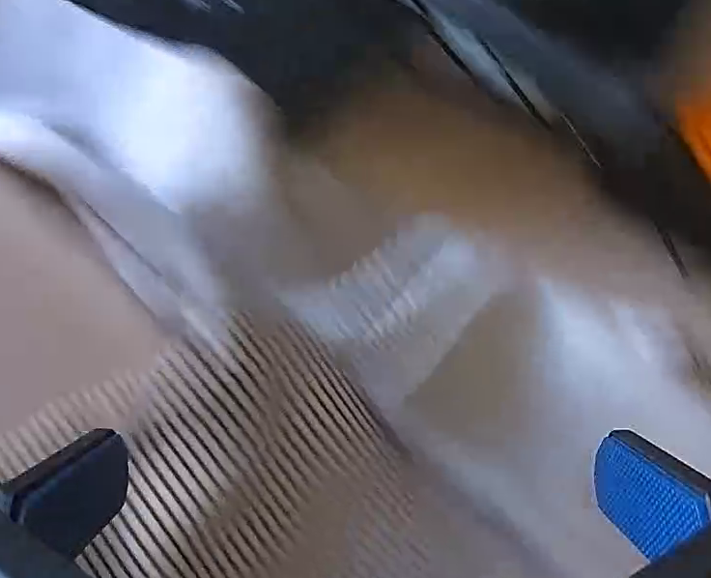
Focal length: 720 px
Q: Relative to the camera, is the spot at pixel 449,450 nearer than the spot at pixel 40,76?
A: yes
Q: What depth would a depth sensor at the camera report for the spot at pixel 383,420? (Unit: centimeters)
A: 22.1 cm
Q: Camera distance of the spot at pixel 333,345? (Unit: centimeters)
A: 23.3 cm
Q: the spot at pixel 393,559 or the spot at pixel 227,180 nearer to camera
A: the spot at pixel 393,559
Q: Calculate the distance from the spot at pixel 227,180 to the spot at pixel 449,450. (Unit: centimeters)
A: 12.0 cm
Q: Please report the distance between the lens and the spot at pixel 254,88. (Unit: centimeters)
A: 26.7 cm
